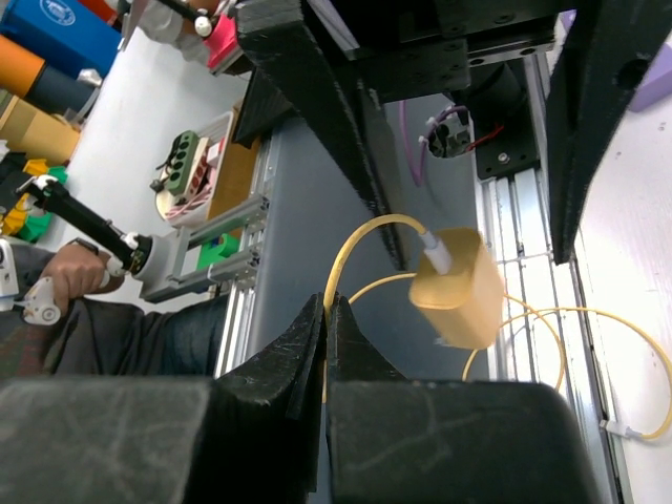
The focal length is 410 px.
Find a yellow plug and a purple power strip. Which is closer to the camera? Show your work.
Yellow plug: pixel (460, 301), depth ≈ 17.1 cm
Purple power strip: pixel (656, 84), depth ≈ 38.1 cm
Depths: 17.1 < 38.1
Closer to the camera: yellow plug
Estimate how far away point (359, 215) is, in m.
0.627
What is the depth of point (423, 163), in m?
0.571
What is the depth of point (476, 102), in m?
0.474
